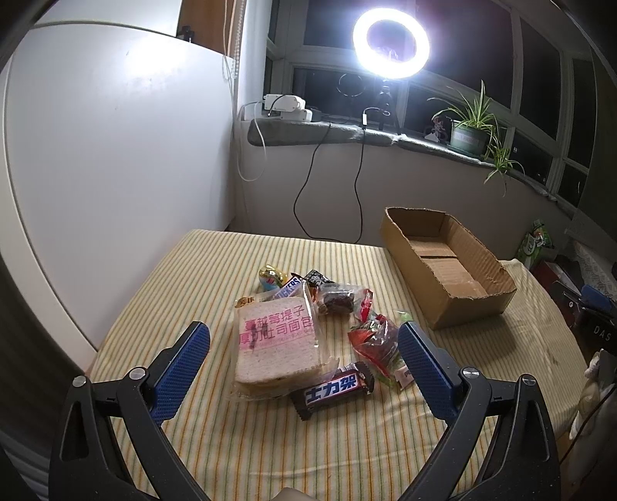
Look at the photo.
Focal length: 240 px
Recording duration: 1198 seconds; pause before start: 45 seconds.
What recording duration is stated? The stated recording duration is 1198 seconds.
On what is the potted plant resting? On the windowsill
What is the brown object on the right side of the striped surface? An open cardboard box
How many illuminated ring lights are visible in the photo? One ring light
which one is more distant pixel (363, 303) or the striped cloth near (347, 442) Pixel (363, 303)
